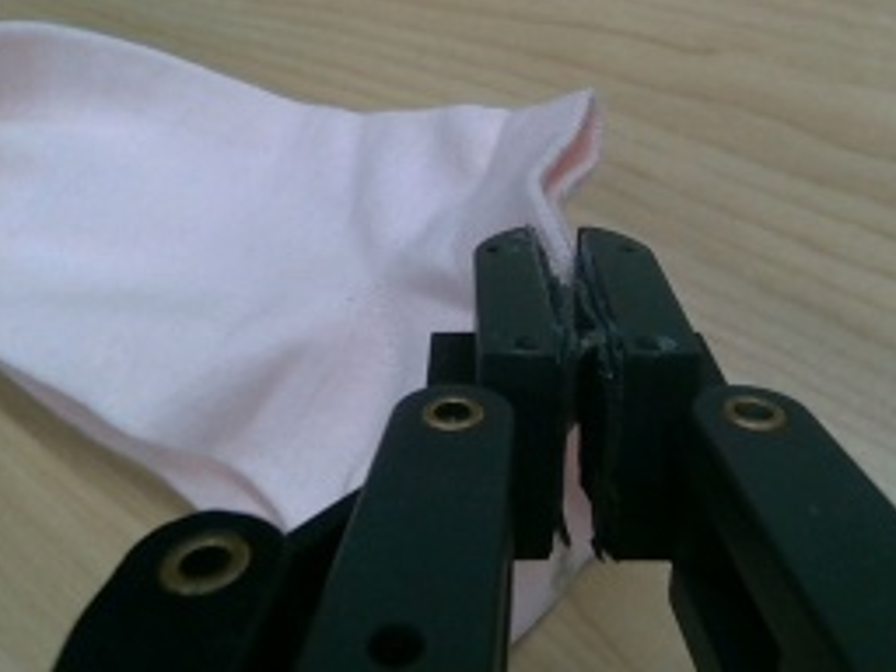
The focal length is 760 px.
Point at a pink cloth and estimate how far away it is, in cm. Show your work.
Pixel: (183, 239)
Opposite edges: (162, 476), (212, 76)
Apparent size = sqrt((212 - 162)^2 + (476 - 76)^2) = 403 px
Physical size: about 9.3 cm
Depth = focal length * physical size / apparent size = 760 * 9.3 / 403 = 17.5 cm
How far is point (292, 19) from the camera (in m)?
0.24
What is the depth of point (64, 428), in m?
0.18
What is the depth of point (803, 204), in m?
0.17
